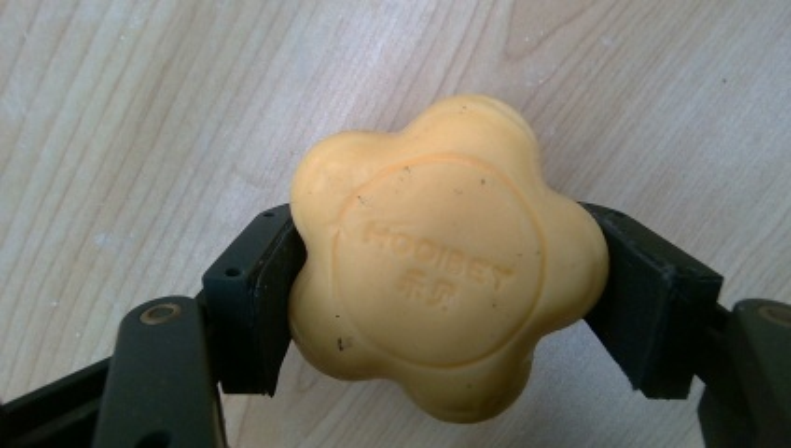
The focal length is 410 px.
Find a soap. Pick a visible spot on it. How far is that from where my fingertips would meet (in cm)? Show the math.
Where the fingertips would meet: pixel (431, 231), depth ≈ 11.2 cm
Soap: pixel (454, 267), depth ≈ 6.3 cm
Ahead = object depth - fingertip depth = 6.3 - 11.2 = -4.9 cm
Right of the fingertips ≈ -0.1 cm
Down from the fingertips ≈ 0.5 cm
Distance = sqrt(ahead^2 + right^2 + down^2) = sqrt((-4.9)^2 + (-0.1)^2 + 0.5^2) = 4.9 cm
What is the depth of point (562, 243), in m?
0.064
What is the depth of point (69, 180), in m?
0.118
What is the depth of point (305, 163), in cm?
7.3
